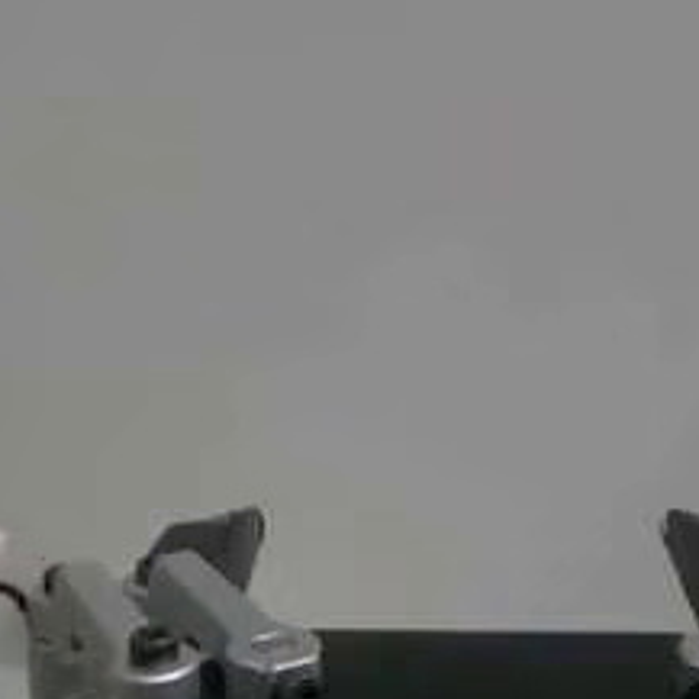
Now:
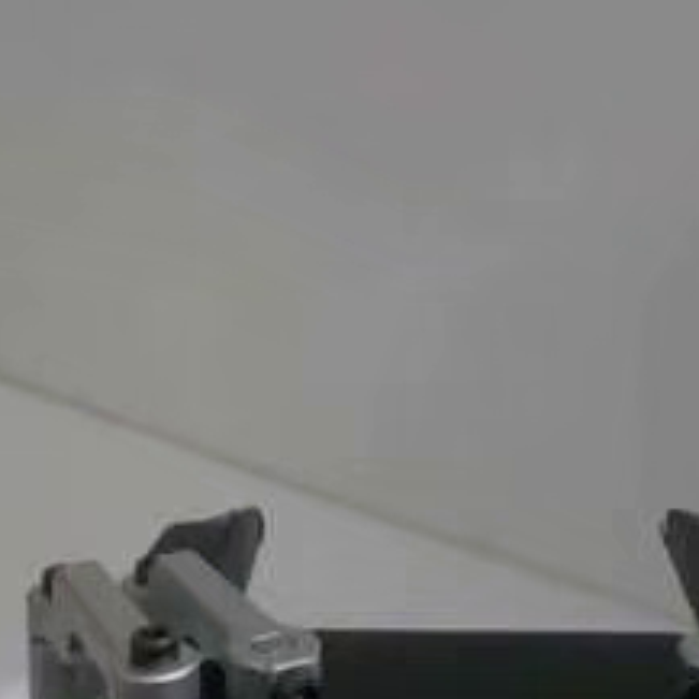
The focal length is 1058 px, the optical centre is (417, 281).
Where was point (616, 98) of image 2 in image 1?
[692, 304]
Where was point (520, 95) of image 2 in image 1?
[594, 317]
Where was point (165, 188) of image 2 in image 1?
[257, 464]
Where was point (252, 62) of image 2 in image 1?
[322, 328]
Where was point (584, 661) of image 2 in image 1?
on the gripper
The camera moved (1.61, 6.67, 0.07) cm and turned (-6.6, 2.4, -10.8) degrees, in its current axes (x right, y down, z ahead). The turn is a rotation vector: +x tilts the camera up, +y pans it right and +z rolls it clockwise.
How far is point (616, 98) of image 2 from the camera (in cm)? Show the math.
Match in image 1: (692, 304)
Lens distortion: small
Without the rotation = (692, 304) rotated by (6.6, -2.4, 10.8) degrees = (648, 230)
Disparity in y = 230 - 98 = 132 px
Pixels from centre = 230 - 281 = -51 px
Depth = (focal length * move down - pixels from centre * move ahead) / disparity = (1058 * 6.67 - (-51) * 0.07) / 132 = (7056.86 - (-3.57)) / 132 = 7060.43 / 132 = 53.5 cm
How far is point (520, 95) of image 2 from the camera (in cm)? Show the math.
Match in image 1: (594, 317)
Lens distortion: small
Without the rotation = (594, 317) rotated by (6.6, -2.4, 10.8) degrees = (551, 224)
Disparity in y = 224 - 95 = 129 px
Pixels from centre = 224 - 281 = -57 px
Depth = (focal length * move down - pixels from centre * move ahead) / disparity = (1058 * 6.67 - (-57) * 0.07) / 129 = (7056.86 - (-3.99)) / 129 = 7060.85 / 129 = 54.7 cm
